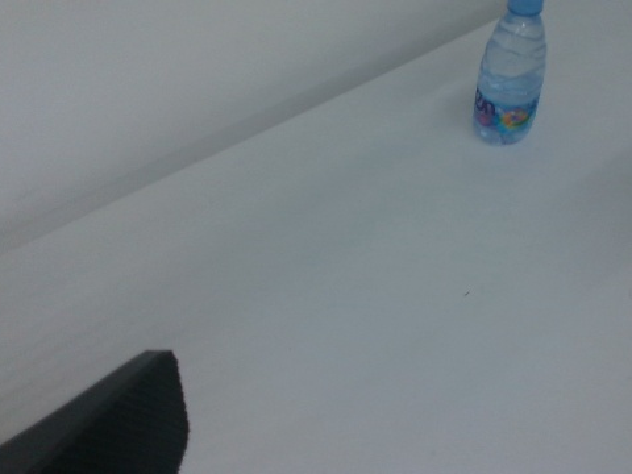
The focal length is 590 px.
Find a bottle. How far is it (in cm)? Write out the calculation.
Pixel: (512, 67)
Edges: (480, 65), (542, 76)
Span in the image = √((542 - 480)² + (76 - 65)²) = 63 px
Real span ≈ 6.2 cm
Distance from the camera = focal length × real span / span in the image = 590 × 6.2 / 63 = 58.1 cm
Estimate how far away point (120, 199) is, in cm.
61.3
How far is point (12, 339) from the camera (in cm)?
51.6
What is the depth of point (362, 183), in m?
0.617
